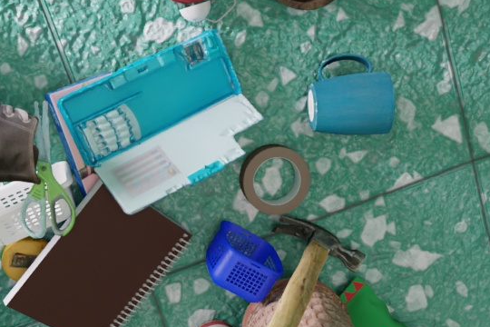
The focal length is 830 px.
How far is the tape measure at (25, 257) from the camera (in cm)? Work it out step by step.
Edges: (44, 239), (12, 280)
True size across the line of sight ~ 6.9 cm
Size in pixels = sqrt((44 - 12)**2 + (280 - 239)**2) = 52 px
Distance from the camera = focal length * true size / size in pixels = 830 * 6.9 / 52 = 110.1 cm
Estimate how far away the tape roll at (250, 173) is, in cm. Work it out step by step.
Edges: (239, 179), (310, 179)
True size across the line of sight ~ 9.7 cm
Size in pixels = 310 - 239 = 71 px
Distance from the camera = focal length * true size / size in pixels = 830 * 9.7 / 71 = 113.4 cm
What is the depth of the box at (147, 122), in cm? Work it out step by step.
Edges: (83, 161), (239, 83)
True size across the line of sight ~ 22.0 cm
Size in pixels = sqrt((239 - 83)**2 + (161 - 83)**2) = 174 px
Distance from the camera = focal length * true size / size in pixels = 830 * 22.0 / 174 = 104.9 cm
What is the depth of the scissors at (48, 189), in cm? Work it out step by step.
Edges: (45, 102), (44, 238)
True size across the line of sight ~ 16.7 cm
Size in pixels = sqrt((45 - 44)**2 + (238 - 102)**2) = 136 px
Distance from the camera = focal length * true size / size in pixels = 830 * 16.7 / 136 = 101.9 cm
